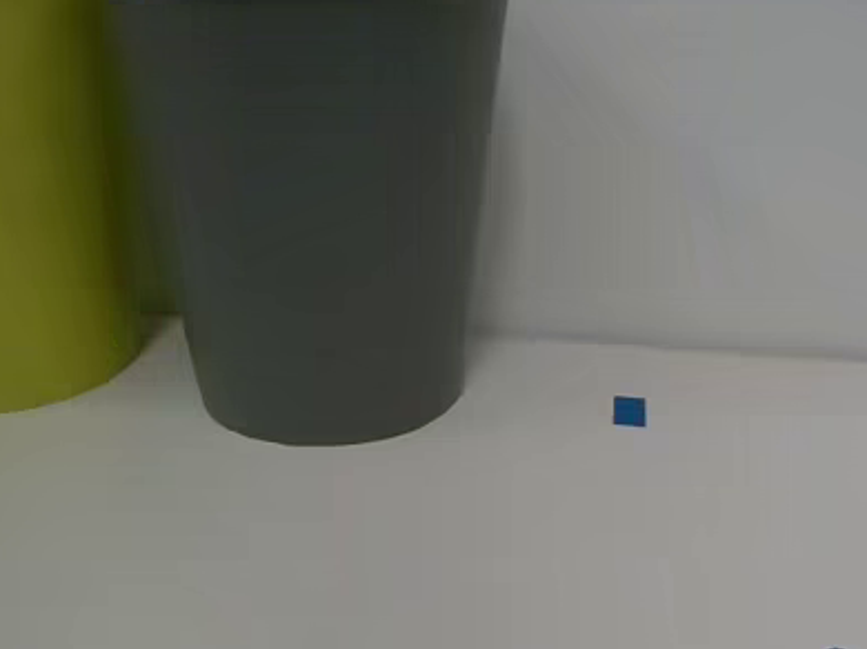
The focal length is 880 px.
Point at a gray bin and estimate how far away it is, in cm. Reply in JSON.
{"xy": [321, 196], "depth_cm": 39.7}
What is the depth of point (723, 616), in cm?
35.5
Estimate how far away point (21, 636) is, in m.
0.330
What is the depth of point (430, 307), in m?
0.457
